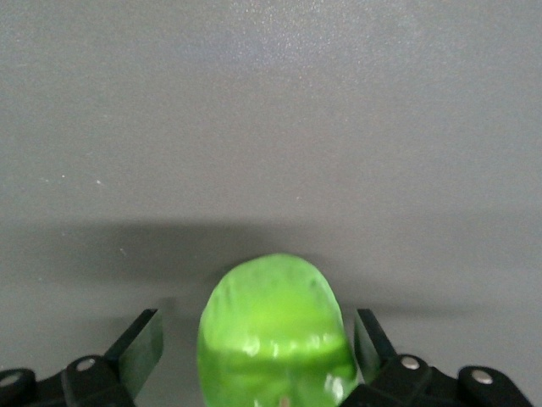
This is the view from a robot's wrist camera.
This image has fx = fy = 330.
Question: Point (184, 305) — depth? Give it in cm.
Answer: 17.6 cm

Question: What's the camera depth reading for point (179, 38)? Give it in cm.
Answer: 14.9 cm

Question: What's the spatial distance between point (184, 305) and point (9, 106)? Give it in cm.
Answer: 12.7 cm

Question: Please tell me the depth of point (9, 106) as seen from the camera. Give it in cm.
Answer: 15.1 cm

Question: How far is point (378, 59) from me, looking through this camera? Give it in cm.
Answer: 15.7 cm

